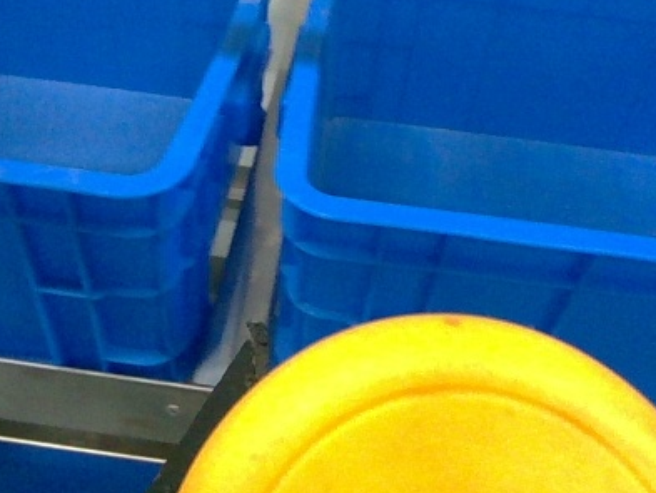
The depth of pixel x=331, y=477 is seven centimetres.
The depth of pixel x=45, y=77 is sixty-one centimetres.
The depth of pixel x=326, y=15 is forty-two centimetres.
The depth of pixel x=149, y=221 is thirty-one centimetres.
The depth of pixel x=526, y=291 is thirty-one centimetres.
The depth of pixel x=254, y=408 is eight centimetres.
